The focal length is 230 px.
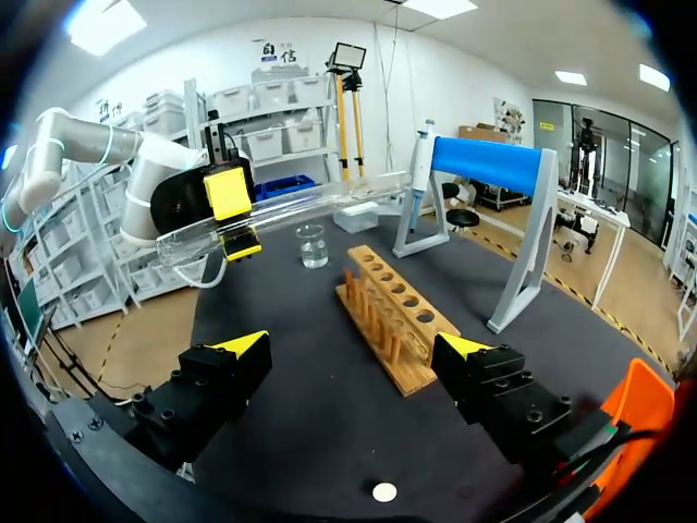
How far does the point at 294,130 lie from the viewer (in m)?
1.555

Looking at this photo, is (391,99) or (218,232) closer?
(218,232)

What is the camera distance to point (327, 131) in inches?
79.21

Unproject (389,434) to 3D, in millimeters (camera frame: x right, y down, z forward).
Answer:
(40, 200, 195)

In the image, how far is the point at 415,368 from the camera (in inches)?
10.13

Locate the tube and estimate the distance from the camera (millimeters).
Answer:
(306, 208), 140 millimeters

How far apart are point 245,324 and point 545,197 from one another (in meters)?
0.511

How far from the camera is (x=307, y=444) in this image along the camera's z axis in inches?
7.45

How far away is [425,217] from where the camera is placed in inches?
109.42

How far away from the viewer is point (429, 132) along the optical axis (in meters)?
0.377

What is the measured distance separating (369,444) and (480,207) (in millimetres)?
3497

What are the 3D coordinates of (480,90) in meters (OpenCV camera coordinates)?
(2.162, -2.764, 2.710)

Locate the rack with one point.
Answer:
(398, 316)

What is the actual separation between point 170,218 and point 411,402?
331mm

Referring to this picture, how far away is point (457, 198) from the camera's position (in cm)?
228.0

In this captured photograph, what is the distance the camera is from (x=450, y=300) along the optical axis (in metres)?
0.381

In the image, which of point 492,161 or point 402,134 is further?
point 402,134

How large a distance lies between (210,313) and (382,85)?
2834 millimetres

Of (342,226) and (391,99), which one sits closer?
(342,226)

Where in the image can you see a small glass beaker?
[313,245]
